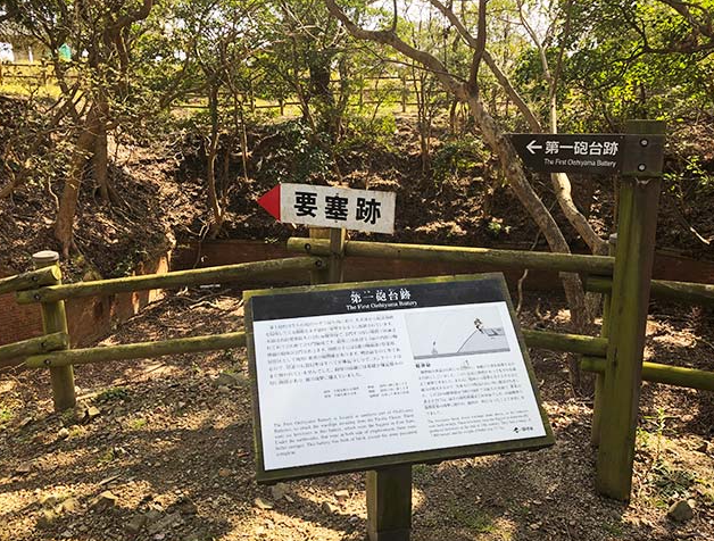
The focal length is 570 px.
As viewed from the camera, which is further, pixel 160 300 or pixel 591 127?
pixel 160 300

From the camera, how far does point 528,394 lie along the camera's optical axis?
226 cm

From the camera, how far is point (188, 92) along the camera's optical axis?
9.51m

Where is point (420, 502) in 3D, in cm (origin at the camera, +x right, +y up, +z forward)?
(35, -131, 319)

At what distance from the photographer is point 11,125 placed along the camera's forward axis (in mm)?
11136

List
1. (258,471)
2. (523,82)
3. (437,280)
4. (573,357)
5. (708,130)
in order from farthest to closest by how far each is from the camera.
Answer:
1. (708,130)
2. (523,82)
3. (573,357)
4. (437,280)
5. (258,471)

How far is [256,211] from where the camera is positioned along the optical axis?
13089 mm

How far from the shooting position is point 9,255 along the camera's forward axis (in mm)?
8639

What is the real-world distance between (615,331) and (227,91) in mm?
10360

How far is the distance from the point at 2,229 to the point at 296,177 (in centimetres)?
537

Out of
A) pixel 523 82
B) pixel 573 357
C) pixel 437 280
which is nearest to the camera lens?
pixel 437 280

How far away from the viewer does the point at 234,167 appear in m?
14.0

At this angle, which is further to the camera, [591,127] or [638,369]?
[591,127]

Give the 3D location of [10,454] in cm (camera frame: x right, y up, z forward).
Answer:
(-244, -129, 403)

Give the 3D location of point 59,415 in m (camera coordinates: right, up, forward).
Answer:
(-2.29, -1.11, 4.39)

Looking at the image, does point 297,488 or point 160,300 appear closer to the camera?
point 297,488

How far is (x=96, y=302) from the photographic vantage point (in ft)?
31.2

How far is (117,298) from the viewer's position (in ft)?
33.5

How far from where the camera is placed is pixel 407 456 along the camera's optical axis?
6.87ft

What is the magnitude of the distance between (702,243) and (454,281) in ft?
30.2

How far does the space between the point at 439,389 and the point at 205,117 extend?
1041cm

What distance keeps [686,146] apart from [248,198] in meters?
9.06

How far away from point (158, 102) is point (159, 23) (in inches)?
65.5
